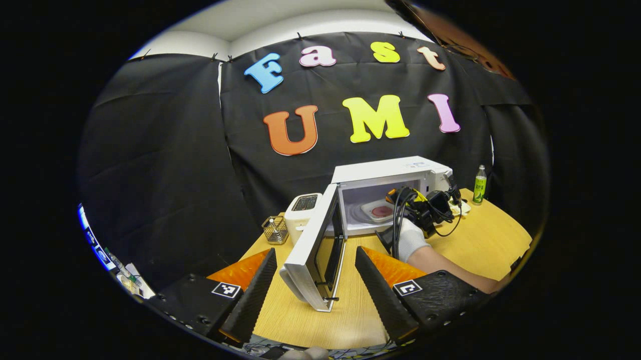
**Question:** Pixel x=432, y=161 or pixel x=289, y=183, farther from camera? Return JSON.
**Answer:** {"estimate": "pixel x=289, y=183"}

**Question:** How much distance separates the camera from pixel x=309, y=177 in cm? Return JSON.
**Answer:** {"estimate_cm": 85.7}

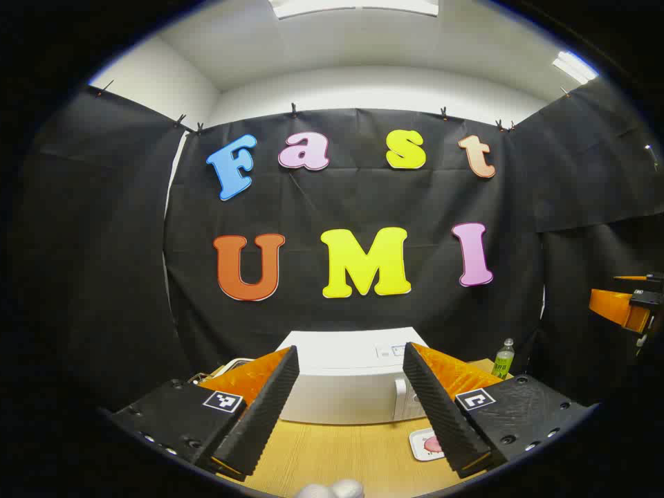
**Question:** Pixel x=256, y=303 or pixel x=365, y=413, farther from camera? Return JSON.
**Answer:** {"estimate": "pixel x=256, y=303"}

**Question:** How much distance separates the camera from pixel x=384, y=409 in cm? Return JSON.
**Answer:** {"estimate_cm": 35.6}

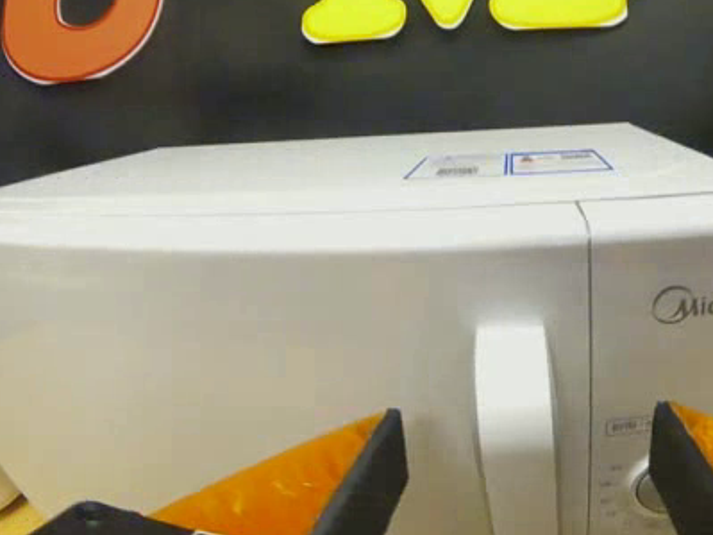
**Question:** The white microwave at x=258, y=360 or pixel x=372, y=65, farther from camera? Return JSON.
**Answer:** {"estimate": "pixel x=372, y=65"}

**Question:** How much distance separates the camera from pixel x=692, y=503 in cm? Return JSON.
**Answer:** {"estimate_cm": 10.2}

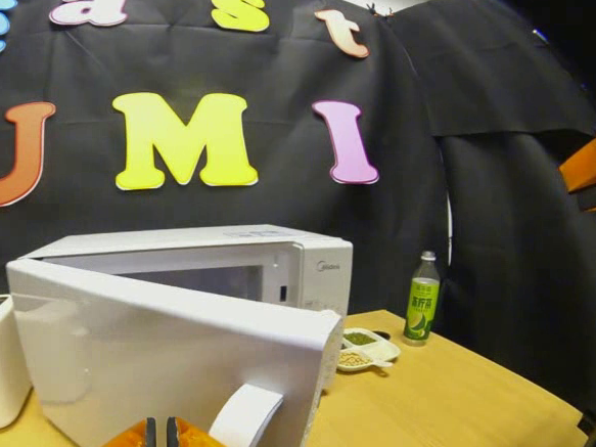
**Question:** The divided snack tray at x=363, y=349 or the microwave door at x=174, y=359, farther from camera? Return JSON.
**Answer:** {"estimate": "divided snack tray"}

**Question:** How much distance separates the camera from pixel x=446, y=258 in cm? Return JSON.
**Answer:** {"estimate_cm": 102.2}

